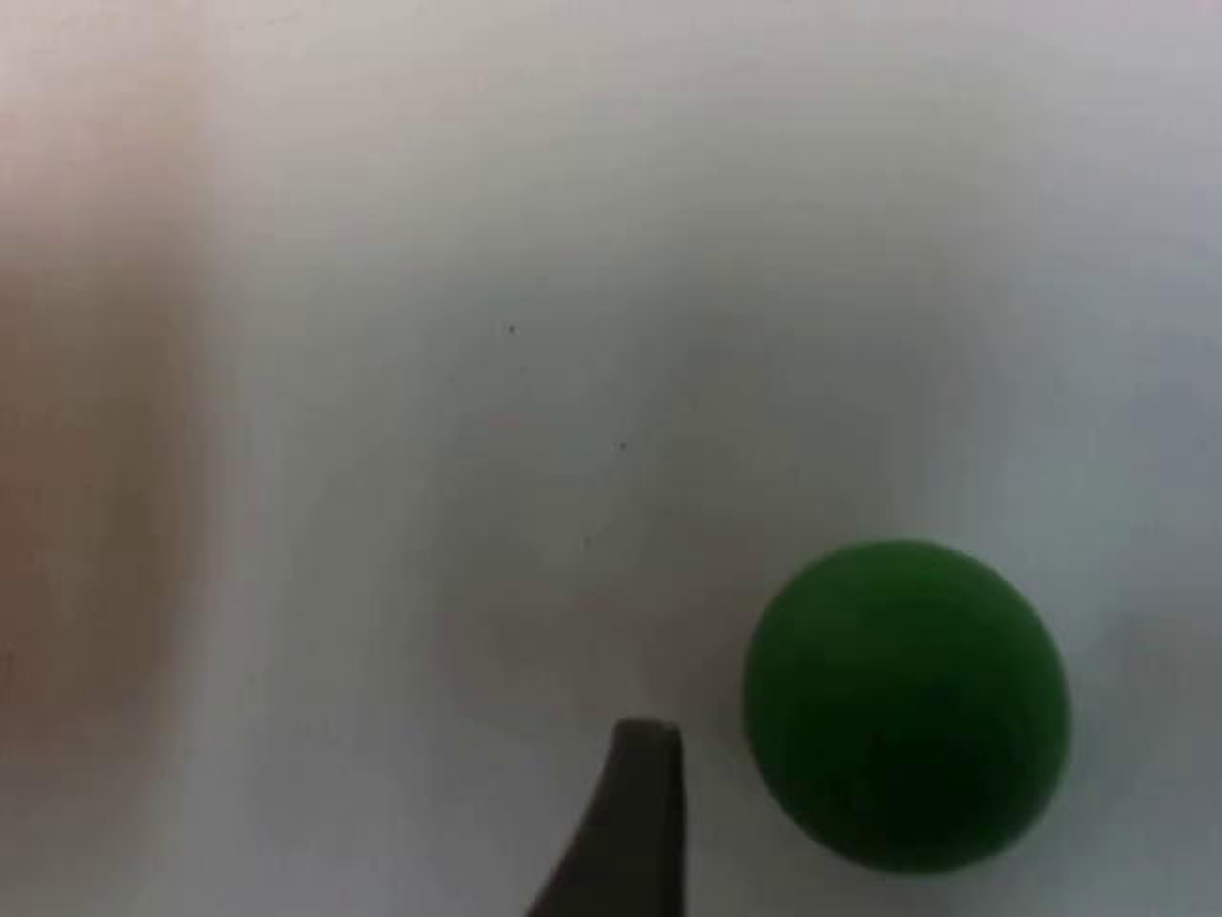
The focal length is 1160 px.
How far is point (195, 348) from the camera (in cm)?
19.9
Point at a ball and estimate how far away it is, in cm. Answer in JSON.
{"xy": [902, 709], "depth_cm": 15.0}
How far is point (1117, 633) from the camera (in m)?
0.18
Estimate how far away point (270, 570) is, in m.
0.20
